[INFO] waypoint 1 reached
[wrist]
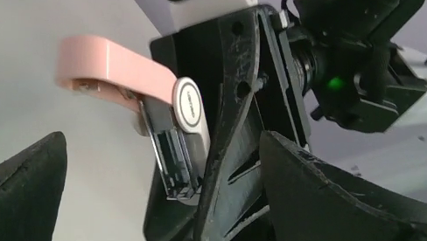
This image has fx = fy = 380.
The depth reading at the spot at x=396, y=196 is 9.1 centimetres.
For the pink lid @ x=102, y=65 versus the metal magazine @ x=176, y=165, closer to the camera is the pink lid.
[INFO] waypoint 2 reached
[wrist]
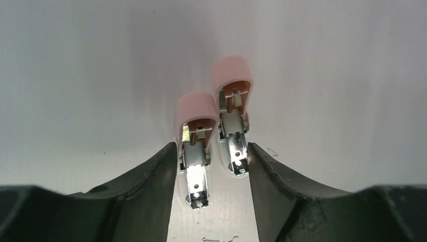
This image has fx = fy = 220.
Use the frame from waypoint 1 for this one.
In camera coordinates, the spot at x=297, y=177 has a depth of 11.3 centimetres.
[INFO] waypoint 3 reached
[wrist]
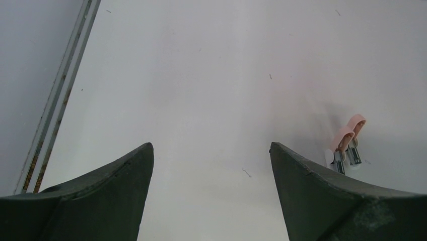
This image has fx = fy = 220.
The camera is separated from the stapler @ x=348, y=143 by 39.5 centimetres.
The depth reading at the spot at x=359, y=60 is 50.9 centimetres.
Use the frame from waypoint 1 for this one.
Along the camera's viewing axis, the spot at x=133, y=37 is 69.8 centimetres out.
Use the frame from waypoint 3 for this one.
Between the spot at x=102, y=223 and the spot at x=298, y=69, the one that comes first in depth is the spot at x=102, y=223.
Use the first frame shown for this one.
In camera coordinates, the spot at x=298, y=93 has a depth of 22.7 centimetres.
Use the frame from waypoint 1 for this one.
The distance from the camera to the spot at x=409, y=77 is 32.5 centimetres.
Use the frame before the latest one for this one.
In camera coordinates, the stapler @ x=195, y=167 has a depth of 16.6 centimetres.
